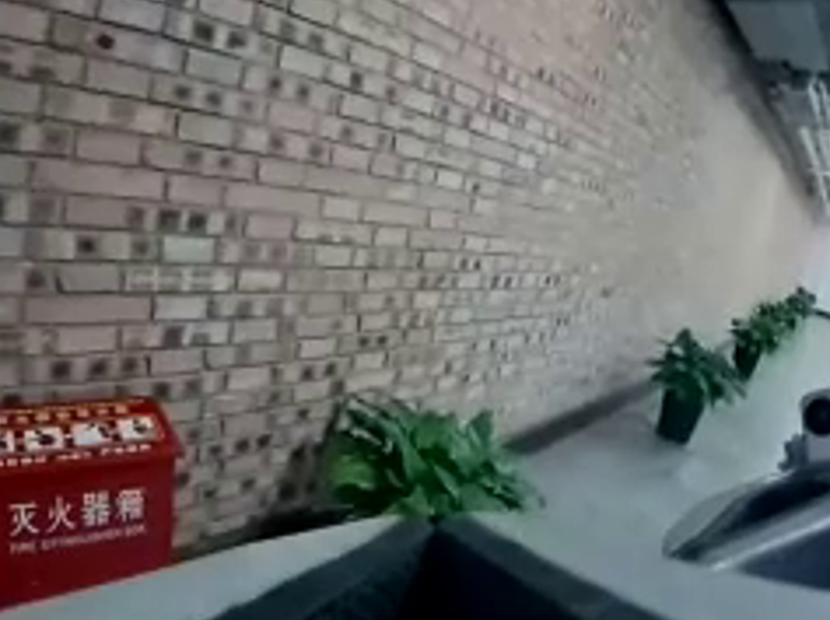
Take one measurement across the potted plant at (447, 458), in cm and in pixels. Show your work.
Physical span ~ 46.3 cm
Edge pixels: (327, 458), (516, 458)
Apparent span = 516 - 327 = 189 px
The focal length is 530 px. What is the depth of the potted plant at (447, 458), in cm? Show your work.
Depth = focal length * physical span / apparent span = 530 * 46.3 / 189 = 129.8 cm
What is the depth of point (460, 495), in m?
1.092
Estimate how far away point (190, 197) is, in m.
0.989
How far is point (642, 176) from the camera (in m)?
2.560
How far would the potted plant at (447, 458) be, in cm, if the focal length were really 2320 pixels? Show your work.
Depth = focal length * physical span / apparent span = 2320 * 46.3 / 189 = 568.3 cm
